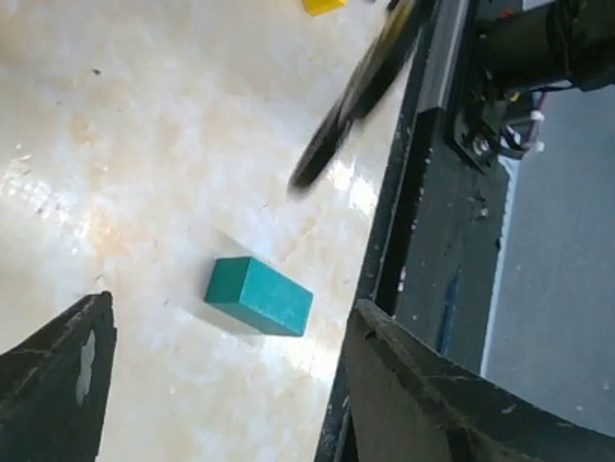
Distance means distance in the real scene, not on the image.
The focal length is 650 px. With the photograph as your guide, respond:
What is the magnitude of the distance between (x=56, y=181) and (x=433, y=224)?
0.300m

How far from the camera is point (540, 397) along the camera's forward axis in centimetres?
59.5

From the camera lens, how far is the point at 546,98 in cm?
66.6

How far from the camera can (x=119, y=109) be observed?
0.295 m

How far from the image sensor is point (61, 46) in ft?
0.899

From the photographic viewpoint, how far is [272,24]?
1.249 ft

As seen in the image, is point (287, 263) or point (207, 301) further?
point (287, 263)

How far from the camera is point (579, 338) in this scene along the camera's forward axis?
0.672 meters

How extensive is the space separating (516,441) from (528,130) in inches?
22.75

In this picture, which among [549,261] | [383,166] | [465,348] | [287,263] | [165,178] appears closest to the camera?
[165,178]

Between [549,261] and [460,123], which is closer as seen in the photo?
[460,123]

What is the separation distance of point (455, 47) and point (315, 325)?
0.275 metres

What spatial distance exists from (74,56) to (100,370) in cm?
19.3

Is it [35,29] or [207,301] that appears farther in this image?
[207,301]

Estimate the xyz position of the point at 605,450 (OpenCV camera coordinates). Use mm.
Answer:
(31, 23, 72)

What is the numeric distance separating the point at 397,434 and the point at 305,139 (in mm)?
303

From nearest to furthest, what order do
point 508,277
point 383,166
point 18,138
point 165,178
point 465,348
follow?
point 18,138 → point 165,178 → point 383,166 → point 465,348 → point 508,277

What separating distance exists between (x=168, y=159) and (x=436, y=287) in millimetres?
248

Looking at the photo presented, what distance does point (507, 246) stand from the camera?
1.873 ft

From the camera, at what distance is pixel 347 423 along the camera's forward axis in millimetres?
410

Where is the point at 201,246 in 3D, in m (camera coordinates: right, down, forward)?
(-0.054, 0.008, 0.326)

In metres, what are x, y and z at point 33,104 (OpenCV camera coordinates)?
(-0.115, -0.053, 0.262)

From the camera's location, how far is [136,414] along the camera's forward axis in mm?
289
